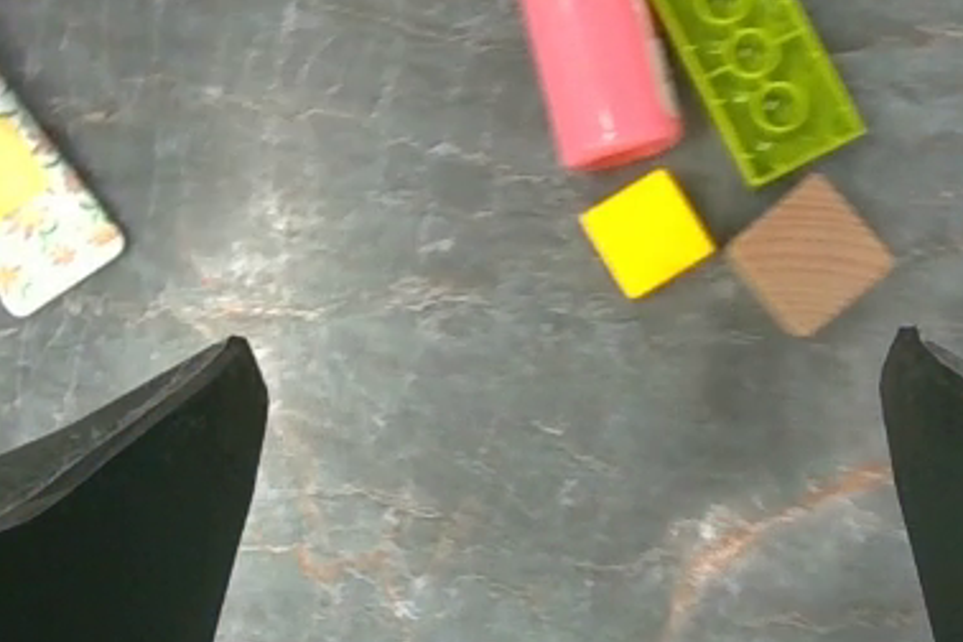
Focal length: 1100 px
Scanning this image right to left, as in Arabic, would you reach the wooden block near (808, 256) after or before the centre?
Before.
If this photo were rotated 90 degrees clockwise, would the green brick near (750, 47) end up nearer the bottom or top?
Bottom.
